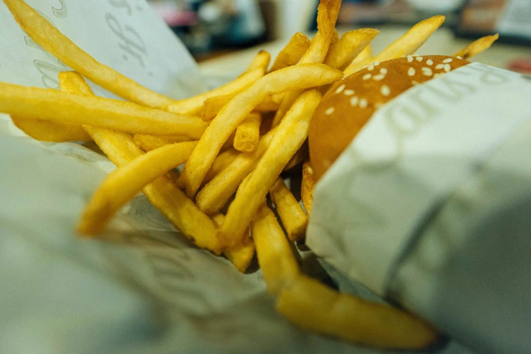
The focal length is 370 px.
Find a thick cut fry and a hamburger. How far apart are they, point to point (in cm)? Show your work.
Thick cut fry: at (155, 188), depth ≈ 14.9 cm
Hamburger: at (366, 102), depth ≈ 14.4 cm
Offset in the image plane ≈ 8.9 cm
Depth offset = 14.9 - 14.4 = 0.5 cm
Straight-line distance = sqrt(offset in the image plane^2 + depth offset^2) = sqrt(8.9^2 + 0.5^2) = 8.9 cm
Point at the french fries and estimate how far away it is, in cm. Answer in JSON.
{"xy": [244, 108], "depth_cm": 15.3}
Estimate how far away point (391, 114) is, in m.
0.122
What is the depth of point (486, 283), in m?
0.114
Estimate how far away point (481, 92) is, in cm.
12.8
